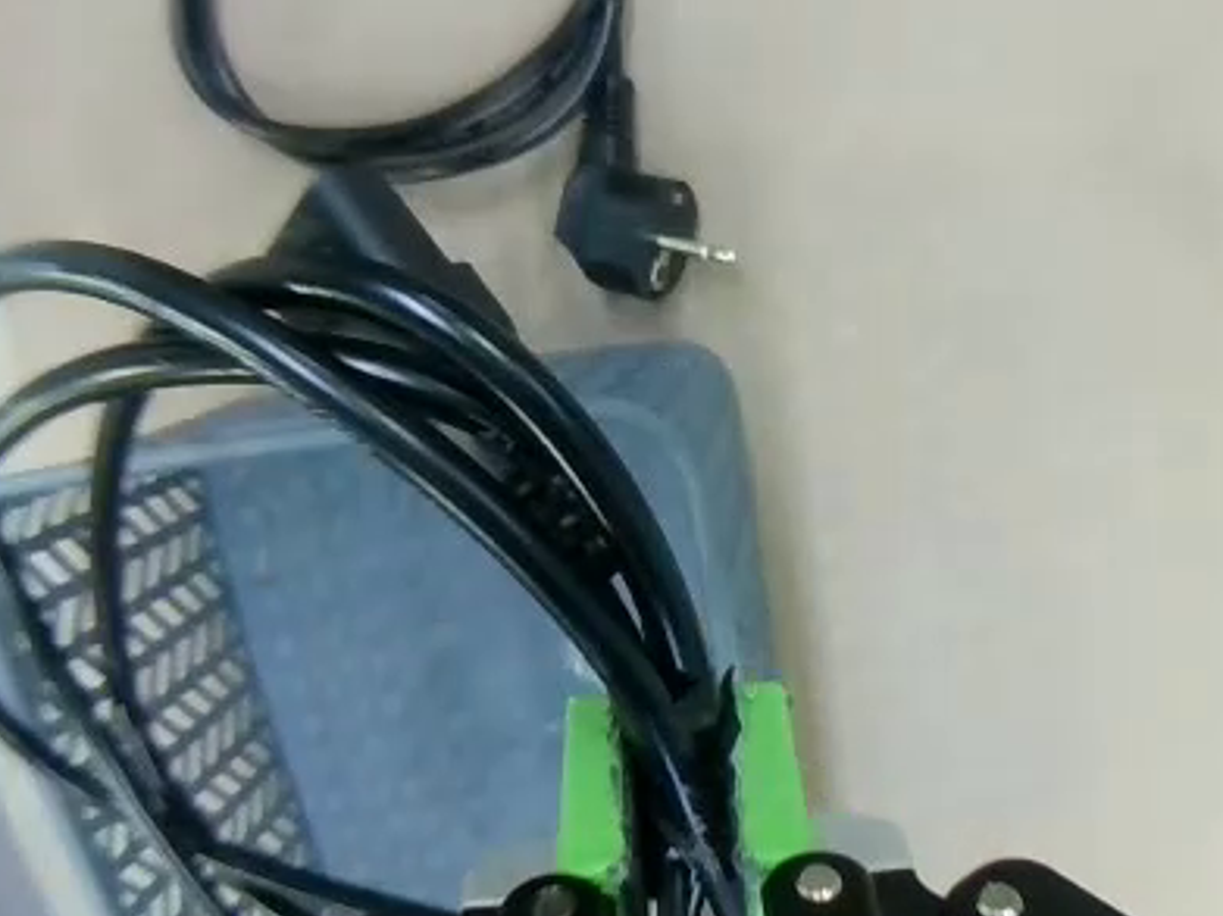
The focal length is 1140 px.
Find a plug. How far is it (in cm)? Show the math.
Position in the image: (627, 220)
Opposite edges: (557, 237), (659, 175)
Span in pixels = √((659 - 557)² + (237 - 175)²) = 119 px
Real span ≈ 3.5 cm
Distance = focal length × real span / span in pixels = 1140 × 3.5 / 119 = 33.5 cm
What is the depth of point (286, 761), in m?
0.434
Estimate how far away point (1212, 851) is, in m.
0.394
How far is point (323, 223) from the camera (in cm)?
12.9
